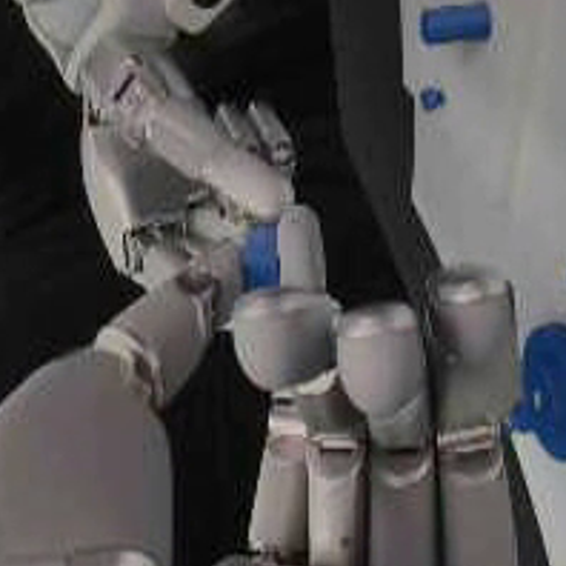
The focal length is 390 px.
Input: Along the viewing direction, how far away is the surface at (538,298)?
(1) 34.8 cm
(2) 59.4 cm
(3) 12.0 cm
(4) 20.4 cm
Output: 4
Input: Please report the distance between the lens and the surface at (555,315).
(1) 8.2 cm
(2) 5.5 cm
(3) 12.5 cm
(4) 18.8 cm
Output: 4
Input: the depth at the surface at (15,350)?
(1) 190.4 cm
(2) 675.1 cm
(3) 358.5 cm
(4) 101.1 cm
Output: 4
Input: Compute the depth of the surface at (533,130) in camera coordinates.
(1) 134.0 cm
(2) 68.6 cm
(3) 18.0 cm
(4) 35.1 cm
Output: 3
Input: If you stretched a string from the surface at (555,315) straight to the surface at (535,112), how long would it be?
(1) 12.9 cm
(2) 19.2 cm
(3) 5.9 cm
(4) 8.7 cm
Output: 4
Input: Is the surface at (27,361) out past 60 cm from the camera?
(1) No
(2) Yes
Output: 2
